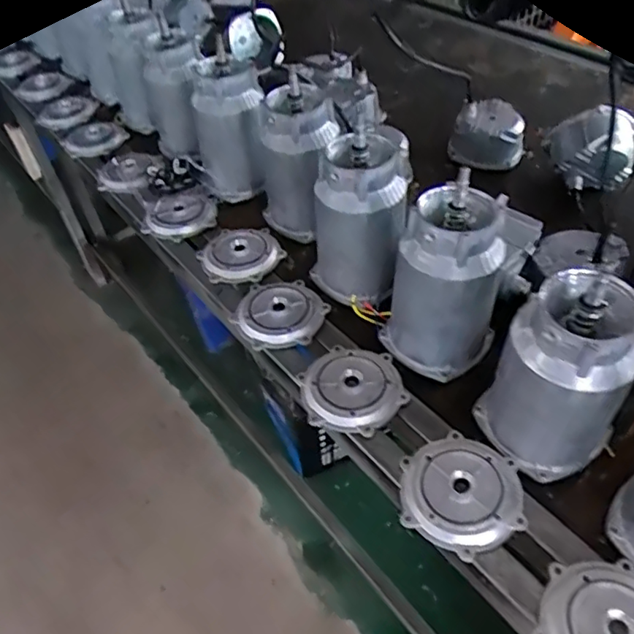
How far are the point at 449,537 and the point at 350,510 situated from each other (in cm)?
90.7

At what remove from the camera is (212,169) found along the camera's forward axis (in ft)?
3.356

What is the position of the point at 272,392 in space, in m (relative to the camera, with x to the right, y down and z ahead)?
(-0.105, 0.180, 1.389)

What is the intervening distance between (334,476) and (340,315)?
800 millimetres

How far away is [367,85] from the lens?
1.178 meters

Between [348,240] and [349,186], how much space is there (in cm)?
7.6

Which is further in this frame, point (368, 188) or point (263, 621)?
point (263, 621)

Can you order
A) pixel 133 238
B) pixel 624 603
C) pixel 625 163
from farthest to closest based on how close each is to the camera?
pixel 133 238
pixel 625 163
pixel 624 603

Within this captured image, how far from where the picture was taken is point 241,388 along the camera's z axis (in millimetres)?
1876

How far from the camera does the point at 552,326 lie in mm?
532

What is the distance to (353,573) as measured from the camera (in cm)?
138.1

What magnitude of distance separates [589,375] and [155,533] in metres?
1.297

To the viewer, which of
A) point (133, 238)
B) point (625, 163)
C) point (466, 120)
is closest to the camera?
point (625, 163)

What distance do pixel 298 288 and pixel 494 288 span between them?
0.950 ft

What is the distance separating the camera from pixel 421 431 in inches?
28.08

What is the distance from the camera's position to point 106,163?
1.105 m

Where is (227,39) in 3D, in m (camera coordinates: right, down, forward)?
(-0.208, -0.645, 1.354)

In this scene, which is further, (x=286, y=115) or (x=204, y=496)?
(x=204, y=496)

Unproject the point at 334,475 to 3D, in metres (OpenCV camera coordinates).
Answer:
(0.045, 0.415, 1.531)

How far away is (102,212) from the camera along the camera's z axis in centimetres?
180.7

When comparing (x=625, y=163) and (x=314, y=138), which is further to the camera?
(x=625, y=163)

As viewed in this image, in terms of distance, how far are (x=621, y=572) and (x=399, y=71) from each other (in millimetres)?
1104

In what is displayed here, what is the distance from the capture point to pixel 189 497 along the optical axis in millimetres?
1580
